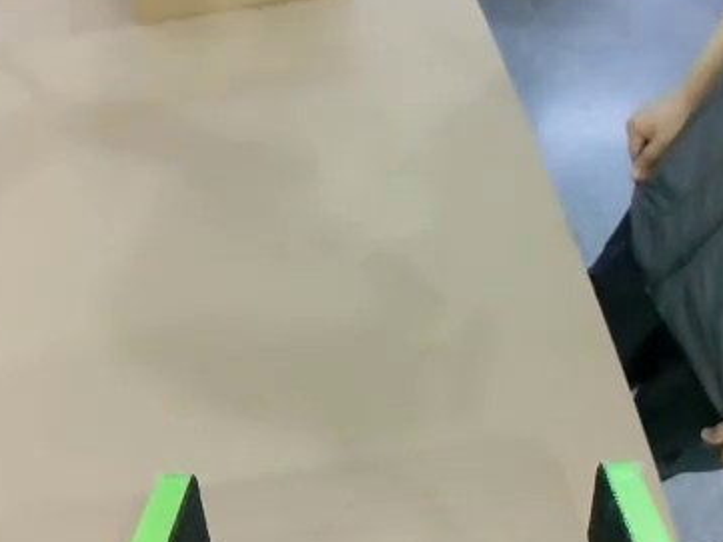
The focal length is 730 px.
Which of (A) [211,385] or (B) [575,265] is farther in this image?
(B) [575,265]

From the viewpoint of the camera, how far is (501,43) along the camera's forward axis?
2028mm

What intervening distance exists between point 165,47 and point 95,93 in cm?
9.0

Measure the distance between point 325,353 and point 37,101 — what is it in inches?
15.90

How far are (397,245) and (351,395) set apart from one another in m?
0.141

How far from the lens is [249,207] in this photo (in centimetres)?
63.1

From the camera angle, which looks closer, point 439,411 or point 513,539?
point 513,539

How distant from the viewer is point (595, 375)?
567mm

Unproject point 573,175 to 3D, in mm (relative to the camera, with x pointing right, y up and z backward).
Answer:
(541, 247, -1806)

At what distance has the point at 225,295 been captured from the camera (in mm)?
587

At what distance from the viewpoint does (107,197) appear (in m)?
0.631

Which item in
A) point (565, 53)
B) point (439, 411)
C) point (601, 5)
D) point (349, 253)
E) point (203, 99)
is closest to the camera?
point (439, 411)

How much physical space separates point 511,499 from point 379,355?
15.1cm

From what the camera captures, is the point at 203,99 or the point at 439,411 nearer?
the point at 439,411

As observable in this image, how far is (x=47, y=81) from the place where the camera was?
0.699m

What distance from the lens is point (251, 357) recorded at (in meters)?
0.561

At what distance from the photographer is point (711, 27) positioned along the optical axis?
2.165m

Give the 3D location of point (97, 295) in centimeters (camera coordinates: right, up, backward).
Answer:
(-22.0, -2.0, -58.1)

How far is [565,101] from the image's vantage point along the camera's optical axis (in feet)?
6.329

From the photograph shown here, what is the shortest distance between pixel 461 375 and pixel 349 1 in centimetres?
44.6

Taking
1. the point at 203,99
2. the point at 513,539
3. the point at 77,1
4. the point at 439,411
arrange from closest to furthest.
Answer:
the point at 513,539
the point at 439,411
the point at 203,99
the point at 77,1

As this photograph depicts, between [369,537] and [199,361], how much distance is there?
188mm

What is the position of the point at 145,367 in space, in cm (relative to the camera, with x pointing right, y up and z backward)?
(-16.9, -7.5, -55.2)
